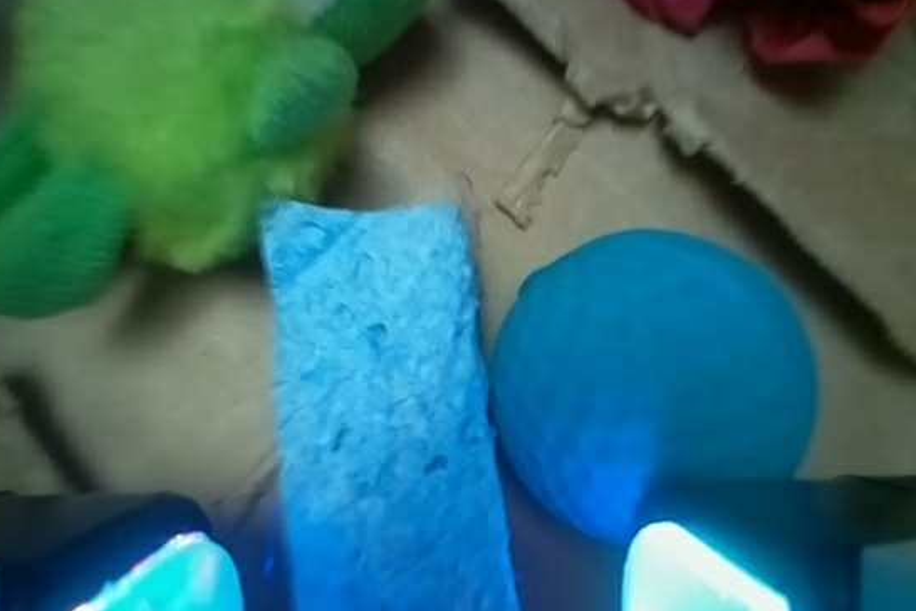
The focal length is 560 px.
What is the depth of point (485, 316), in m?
0.086
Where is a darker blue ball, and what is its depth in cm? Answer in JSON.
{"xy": [656, 366], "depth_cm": 5.8}
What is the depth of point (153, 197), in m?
0.062
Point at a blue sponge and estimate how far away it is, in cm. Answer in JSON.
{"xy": [386, 464], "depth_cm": 6.1}
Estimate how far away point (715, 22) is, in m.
0.096
